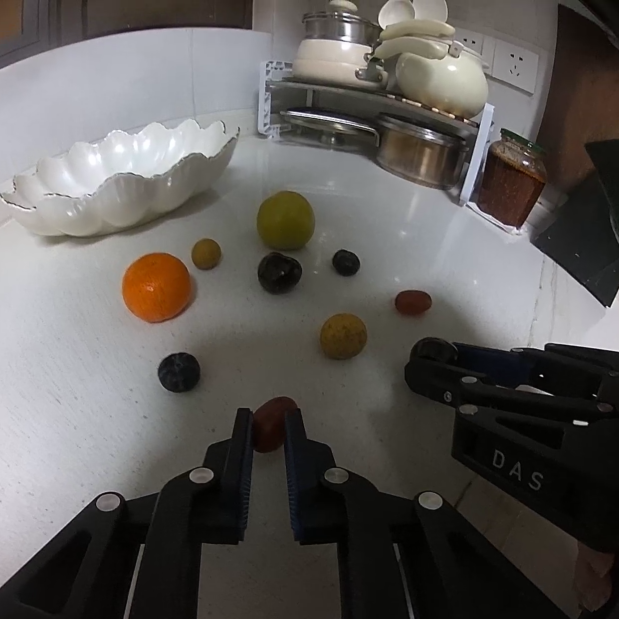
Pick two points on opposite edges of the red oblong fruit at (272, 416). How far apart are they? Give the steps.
Real size ≈ 2.6 cm
Endpoints: (258, 452), (281, 396)
Apparent size = sqrt((281 - 258)^2 + (452 - 396)^2) = 61 px
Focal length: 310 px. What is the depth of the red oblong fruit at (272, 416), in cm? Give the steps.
Distance = focal length * real size / apparent size = 310 * 2.6 / 61 = 13.2 cm
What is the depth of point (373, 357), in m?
0.175
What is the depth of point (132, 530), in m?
0.061
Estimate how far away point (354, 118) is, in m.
0.449
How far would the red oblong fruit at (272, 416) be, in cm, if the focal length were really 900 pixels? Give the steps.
Distance = focal length * real size / apparent size = 900 * 2.6 / 61 = 38.4 cm
